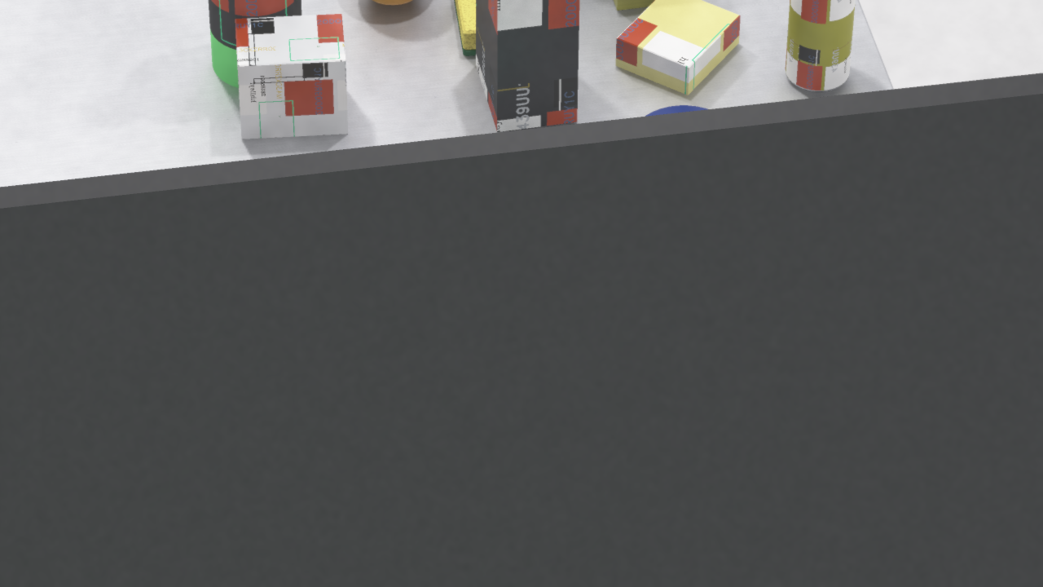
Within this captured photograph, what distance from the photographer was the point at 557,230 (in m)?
2.439

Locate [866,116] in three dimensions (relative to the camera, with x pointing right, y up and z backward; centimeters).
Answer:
(21.5, 11.0, -242.1)

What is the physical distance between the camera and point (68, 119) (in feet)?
10.377

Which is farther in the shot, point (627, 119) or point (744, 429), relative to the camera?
point (744, 429)

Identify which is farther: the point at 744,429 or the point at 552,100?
the point at 552,100

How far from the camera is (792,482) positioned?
263.0 centimetres

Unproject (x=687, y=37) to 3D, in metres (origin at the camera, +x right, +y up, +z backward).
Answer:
(0.137, 0.211, -3.198)

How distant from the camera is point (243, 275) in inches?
95.17

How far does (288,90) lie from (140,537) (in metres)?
0.650

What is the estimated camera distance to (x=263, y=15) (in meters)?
3.142

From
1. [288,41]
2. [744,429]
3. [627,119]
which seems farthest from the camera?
[288,41]

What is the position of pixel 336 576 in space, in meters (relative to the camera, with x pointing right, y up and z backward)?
(-0.124, -0.191, -2.613)

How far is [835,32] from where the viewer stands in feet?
10.335

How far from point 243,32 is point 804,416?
73.7cm

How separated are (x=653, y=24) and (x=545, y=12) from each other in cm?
15.8

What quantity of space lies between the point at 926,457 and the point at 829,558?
108 mm

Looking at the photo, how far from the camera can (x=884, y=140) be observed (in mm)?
2437

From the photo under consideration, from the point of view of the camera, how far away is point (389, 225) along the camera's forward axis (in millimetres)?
2411

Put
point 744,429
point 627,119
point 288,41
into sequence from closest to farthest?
point 627,119 → point 744,429 → point 288,41

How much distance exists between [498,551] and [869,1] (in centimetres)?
207.2

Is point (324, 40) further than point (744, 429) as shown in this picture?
Yes

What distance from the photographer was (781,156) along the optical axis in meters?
2.430

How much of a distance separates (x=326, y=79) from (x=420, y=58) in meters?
0.137
